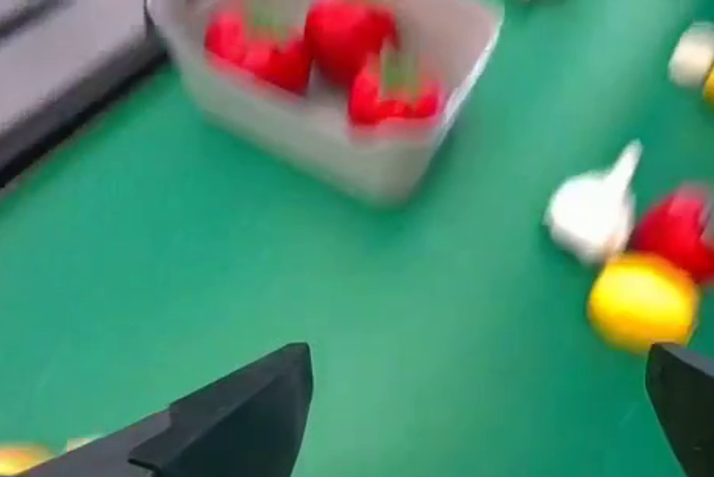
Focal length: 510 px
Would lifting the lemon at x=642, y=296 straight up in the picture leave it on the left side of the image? No
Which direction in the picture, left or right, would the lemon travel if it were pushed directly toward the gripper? Left
